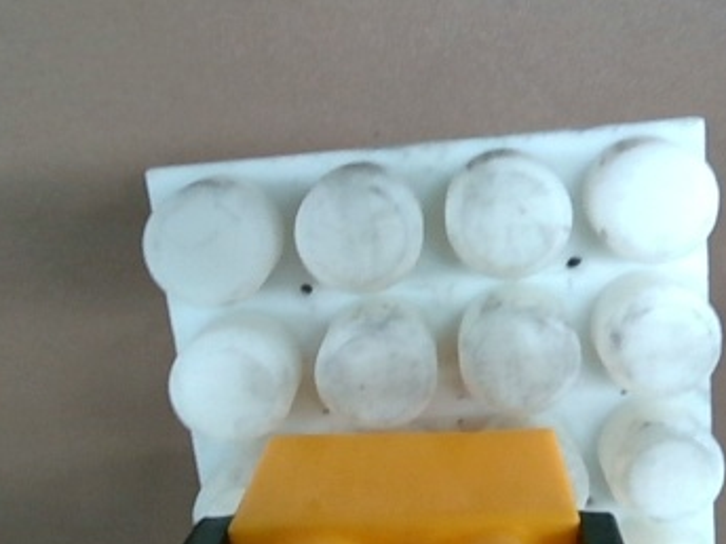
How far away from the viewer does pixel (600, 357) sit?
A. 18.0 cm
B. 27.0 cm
A. 18.0 cm
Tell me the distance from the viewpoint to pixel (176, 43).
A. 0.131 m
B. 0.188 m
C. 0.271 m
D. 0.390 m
B. 0.188 m
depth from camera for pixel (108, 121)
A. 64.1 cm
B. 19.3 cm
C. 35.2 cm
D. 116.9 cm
B. 19.3 cm
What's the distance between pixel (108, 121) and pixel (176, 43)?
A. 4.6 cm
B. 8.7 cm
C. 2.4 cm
C. 2.4 cm
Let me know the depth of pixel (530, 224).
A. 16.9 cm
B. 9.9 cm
A. 16.9 cm
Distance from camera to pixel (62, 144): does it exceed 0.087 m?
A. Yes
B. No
A. Yes
